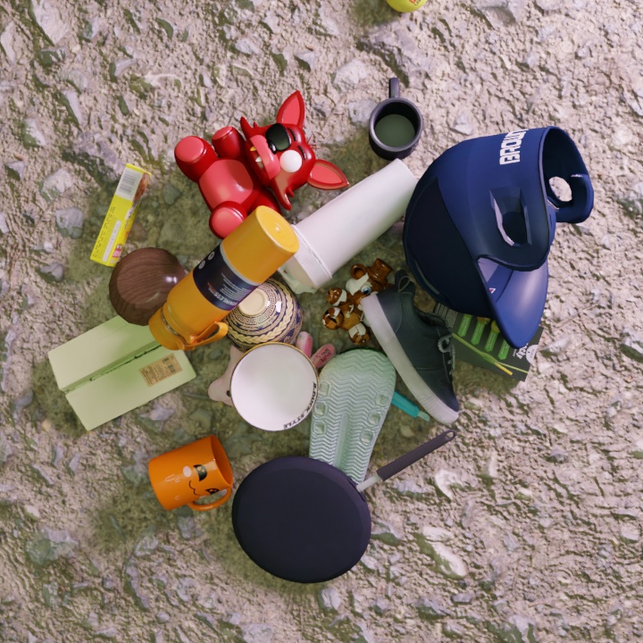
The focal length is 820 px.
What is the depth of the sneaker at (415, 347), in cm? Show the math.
Edge pixels: (371, 294), (456, 420)
Physical size across the view ≈ 20.2 cm
Size in the image = √((456 - 371)² + (420 - 294)²) = 152 px
Distance = focal length · physical size / size in the image = 820 · 20.2 / 152 = 109.0 cm
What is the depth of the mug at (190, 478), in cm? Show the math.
Edge pixels: (154, 492), (229, 463)
Physical size across the view ≈ 11.5 cm
Size in the image = √((229 - 154)² + (492 - 463)²) = 80 px
Distance = focal length · physical size / size in the image = 820 · 11.5 / 80 = 117.9 cm
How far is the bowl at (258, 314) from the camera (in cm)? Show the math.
Edge pixels: (225, 317), (302, 317)
Physical size across the view ≈ 10.6 cm
Size in the image = 302 - 225 = 77 px
Distance = focal length · physical size / size in the image = 820 · 10.6 / 77 = 112.9 cm
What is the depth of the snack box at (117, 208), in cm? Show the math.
Edge pixels: (139, 166), (101, 264)
Physical size across the view ≈ 15.0 cm
Size in the image = √((139 - 101)² + (264 - 166)²) = 105 px
Distance = focal length · physical size / size in the image = 820 · 15.0 / 105 = 117.1 cm
